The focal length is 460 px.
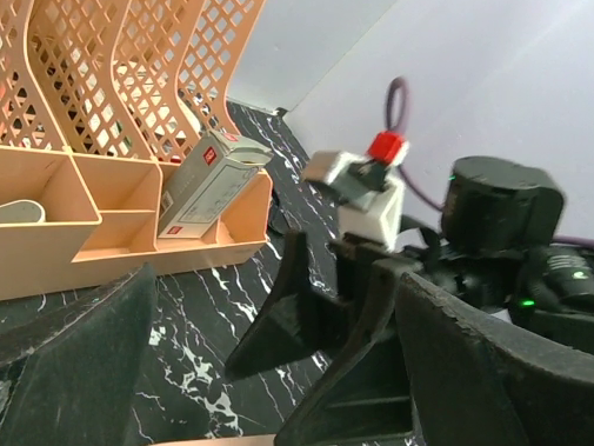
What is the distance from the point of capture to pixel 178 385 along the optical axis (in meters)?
0.37

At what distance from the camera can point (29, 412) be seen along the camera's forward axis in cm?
7.4

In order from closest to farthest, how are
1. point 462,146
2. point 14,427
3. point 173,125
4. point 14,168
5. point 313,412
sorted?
point 14,427, point 313,412, point 14,168, point 173,125, point 462,146

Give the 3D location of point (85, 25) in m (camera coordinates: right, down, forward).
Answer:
(-0.206, -0.193, 0.438)

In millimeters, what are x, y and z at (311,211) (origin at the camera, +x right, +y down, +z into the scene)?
(23, -19, 763)

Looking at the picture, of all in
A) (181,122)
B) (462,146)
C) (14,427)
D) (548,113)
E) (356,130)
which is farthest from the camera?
(356,130)

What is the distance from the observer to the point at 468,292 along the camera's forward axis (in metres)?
0.31

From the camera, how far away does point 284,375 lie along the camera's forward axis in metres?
0.47

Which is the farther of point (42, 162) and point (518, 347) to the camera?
point (42, 162)

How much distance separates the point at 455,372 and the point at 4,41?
42.6 cm

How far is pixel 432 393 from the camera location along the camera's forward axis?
0.373 ft

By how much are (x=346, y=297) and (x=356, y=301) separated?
0.103ft

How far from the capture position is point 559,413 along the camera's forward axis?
0.209 feet

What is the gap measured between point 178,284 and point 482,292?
0.28m

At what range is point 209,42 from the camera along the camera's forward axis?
547 mm

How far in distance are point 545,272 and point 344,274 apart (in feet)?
0.44

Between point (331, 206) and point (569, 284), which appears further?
point (331, 206)

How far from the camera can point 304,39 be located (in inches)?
32.81

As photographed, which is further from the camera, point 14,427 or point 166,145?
point 166,145

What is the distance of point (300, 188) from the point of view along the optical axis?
2.586ft

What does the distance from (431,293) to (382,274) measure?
0.13 m

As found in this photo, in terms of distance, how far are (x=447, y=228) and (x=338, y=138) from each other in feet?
2.13

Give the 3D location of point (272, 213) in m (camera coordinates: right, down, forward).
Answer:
(-0.035, -0.013, 0.652)
